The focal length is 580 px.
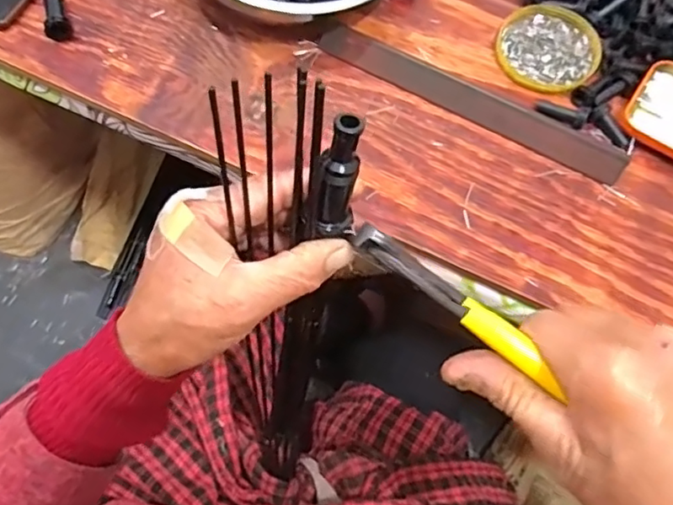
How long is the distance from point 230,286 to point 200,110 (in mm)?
271

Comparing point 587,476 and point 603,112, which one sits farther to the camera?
point 603,112

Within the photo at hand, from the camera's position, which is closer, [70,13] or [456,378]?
[456,378]

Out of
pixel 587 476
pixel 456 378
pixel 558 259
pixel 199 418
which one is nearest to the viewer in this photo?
pixel 587 476

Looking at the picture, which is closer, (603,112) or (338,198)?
(338,198)

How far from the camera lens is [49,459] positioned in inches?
11.36

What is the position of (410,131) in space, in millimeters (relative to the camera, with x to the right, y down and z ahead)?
(60, -104, 497)

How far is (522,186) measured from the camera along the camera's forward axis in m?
0.485

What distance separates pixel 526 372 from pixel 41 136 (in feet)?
3.276

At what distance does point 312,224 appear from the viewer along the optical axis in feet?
0.919

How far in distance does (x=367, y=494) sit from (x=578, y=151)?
0.333 m

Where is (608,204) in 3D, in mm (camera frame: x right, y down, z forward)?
(210, -40, 487)

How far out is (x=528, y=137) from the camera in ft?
1.633

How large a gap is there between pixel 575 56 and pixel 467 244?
20.7cm

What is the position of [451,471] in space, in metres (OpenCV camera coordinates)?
(0.100, 0.197, 0.565)

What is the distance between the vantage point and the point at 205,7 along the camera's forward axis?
1.705 ft

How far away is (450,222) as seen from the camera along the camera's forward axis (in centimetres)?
47.1

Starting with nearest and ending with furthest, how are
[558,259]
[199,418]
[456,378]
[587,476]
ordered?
[587,476], [456,378], [558,259], [199,418]

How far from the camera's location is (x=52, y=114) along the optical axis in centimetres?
96.9

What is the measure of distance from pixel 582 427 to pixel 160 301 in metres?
0.182

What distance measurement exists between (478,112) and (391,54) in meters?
0.089

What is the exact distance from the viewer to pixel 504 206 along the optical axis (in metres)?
0.478

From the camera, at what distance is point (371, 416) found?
62.2 centimetres
